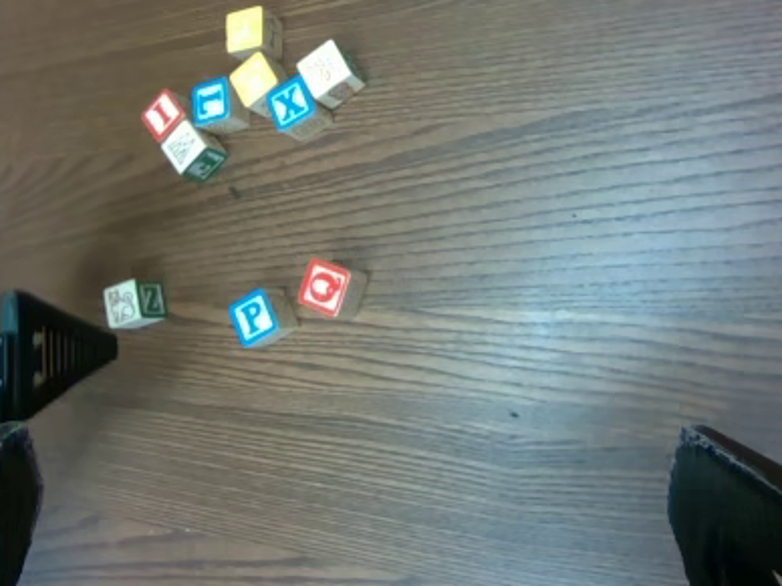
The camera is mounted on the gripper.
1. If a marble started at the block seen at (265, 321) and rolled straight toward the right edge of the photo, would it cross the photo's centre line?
yes
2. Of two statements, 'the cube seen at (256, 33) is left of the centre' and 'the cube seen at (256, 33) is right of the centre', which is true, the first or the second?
the first
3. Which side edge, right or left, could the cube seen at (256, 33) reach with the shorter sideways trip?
left
